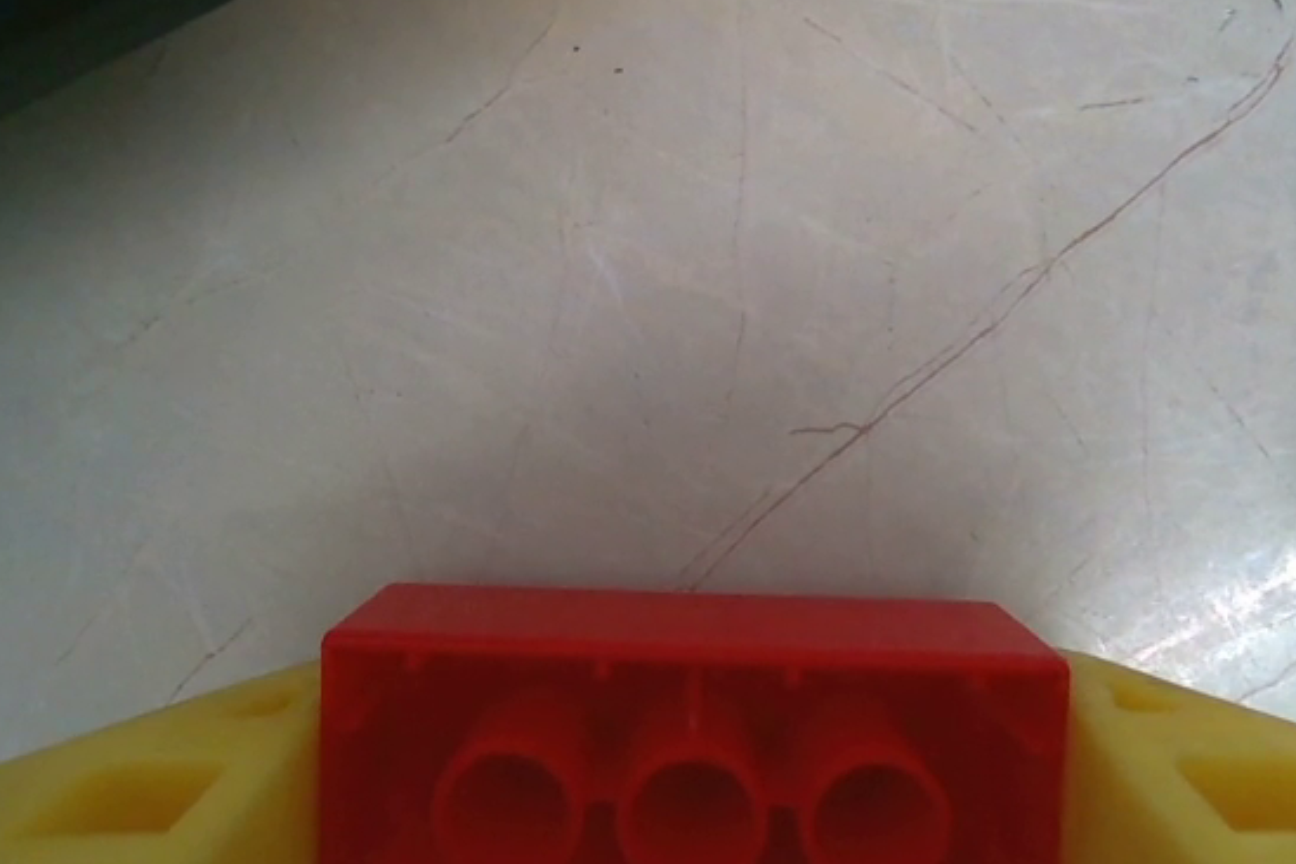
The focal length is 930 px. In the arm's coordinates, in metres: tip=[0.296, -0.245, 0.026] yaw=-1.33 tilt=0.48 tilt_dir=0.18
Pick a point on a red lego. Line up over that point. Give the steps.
Red lego: pixel (617, 758)
Where the gripper would land: (693, 712)
Offset right in the image ≈ -0.007 m
Offset up in the image ≈ 0.001 m
Image right, in the arm's axes = (cos(yaw), sin(yaw)) = (cos(-1.33), sin(-1.33)) = (0.238, -0.971)
Image up, in the arm's axes = (-sin(yaw), cos(yaw)) = (0.971, 0.238)
Move = offset right × image right + offset up × image up = -0.007 × (0.238, -0.971) + 0.001 × (0.971, 0.238) = (-0.001, 0.007) m
Goal = tip + move = (0.296, -0.245) + (-0.001, 0.007) = (0.295, -0.238) m
Distance to move = √((-0.001)² + 0.007²) = 0.007 m
Lined up already (within 0.02 m)? 0.007 < 0.02, so yes
